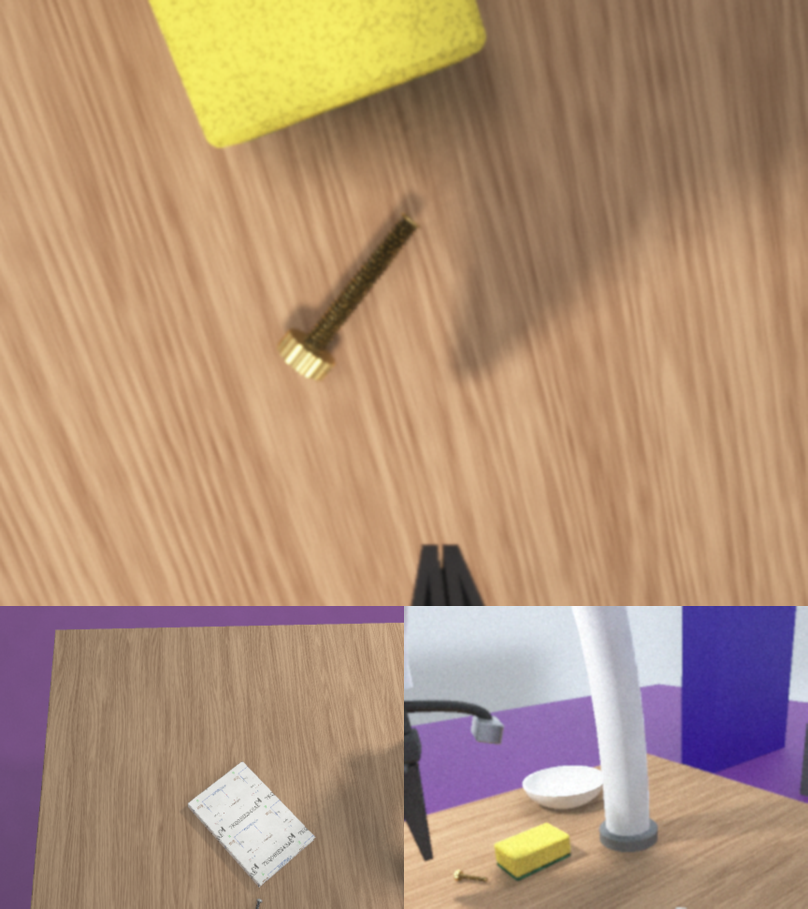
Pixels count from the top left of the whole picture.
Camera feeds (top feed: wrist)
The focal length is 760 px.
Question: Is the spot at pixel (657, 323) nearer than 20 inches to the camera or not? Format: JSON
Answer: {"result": true}

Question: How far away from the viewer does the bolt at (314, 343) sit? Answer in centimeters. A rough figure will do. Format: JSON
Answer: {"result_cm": 19}

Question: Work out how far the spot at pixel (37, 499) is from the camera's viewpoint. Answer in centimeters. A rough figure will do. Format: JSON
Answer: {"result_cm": 20}

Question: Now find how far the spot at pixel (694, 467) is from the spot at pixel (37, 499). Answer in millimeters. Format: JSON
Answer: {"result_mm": 179}

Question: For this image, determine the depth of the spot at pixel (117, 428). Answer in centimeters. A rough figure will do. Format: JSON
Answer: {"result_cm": 20}

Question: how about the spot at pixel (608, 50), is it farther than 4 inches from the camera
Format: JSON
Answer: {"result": true}

